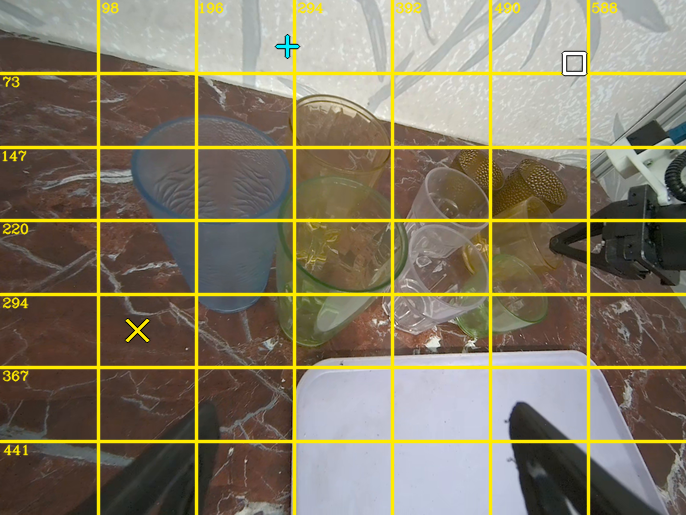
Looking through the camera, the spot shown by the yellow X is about 25.1 cm away.
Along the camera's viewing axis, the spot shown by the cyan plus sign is 43.6 cm out.
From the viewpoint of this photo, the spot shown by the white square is 48.7 cm away.
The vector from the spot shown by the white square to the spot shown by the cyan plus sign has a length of 50.4 cm.
